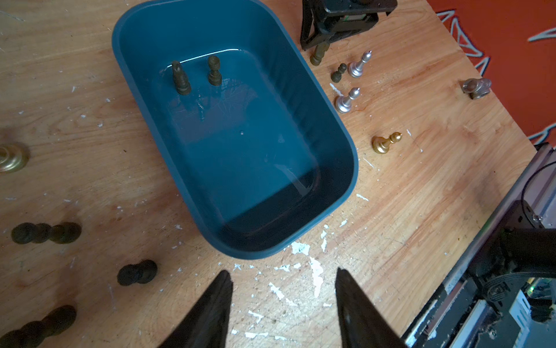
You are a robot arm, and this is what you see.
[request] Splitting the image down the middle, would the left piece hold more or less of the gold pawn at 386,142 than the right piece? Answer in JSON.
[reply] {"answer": "less"}
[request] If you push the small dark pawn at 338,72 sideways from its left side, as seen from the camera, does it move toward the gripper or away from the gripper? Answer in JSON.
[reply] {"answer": "away from the gripper"}
